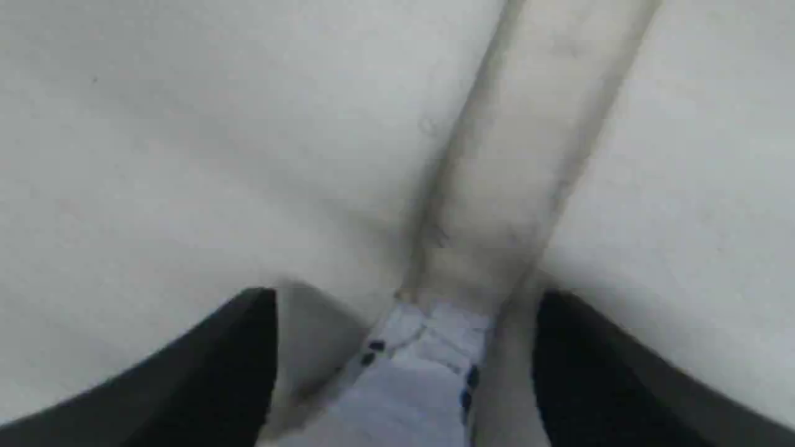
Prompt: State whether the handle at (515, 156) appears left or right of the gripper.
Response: With the gripper as reference, the handle at (515, 156) sits to the right.

